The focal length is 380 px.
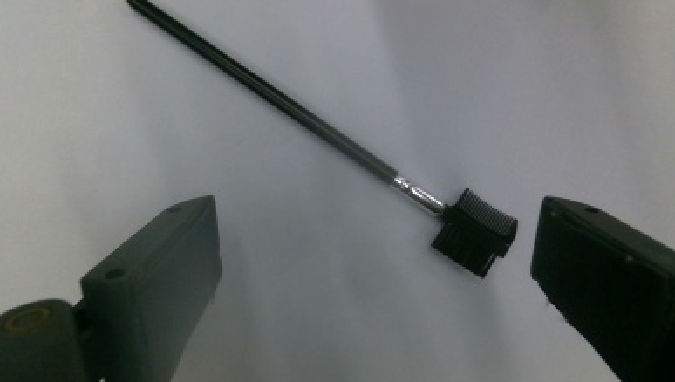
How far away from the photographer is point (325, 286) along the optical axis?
0.142 meters

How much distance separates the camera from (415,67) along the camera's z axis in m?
0.134

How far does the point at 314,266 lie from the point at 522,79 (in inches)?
3.97

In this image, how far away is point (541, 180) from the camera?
0.137 meters

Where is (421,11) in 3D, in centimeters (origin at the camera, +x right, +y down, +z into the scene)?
(2.9, -6.3, 13.2)

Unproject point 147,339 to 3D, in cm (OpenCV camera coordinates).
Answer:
(-3.1, 2.4, 6.2)

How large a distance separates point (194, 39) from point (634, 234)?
13.8 centimetres

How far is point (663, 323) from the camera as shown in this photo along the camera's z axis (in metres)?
0.061

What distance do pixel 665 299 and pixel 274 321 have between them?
0.117 m

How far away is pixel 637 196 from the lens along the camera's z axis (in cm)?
13.7

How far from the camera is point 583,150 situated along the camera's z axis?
0.136 metres

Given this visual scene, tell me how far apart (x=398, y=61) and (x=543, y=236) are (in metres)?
0.077

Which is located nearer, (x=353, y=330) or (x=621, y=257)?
(x=621, y=257)

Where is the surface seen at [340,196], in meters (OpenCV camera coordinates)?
(0.001, 0.002, 0.138)

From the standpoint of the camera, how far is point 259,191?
0.139 metres

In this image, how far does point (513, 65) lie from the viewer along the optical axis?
13.3 centimetres

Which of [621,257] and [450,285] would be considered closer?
[621,257]

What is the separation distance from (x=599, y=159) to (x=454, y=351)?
8.9 centimetres

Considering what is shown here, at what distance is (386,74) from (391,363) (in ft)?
0.354

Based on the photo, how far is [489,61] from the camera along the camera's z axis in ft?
0.437
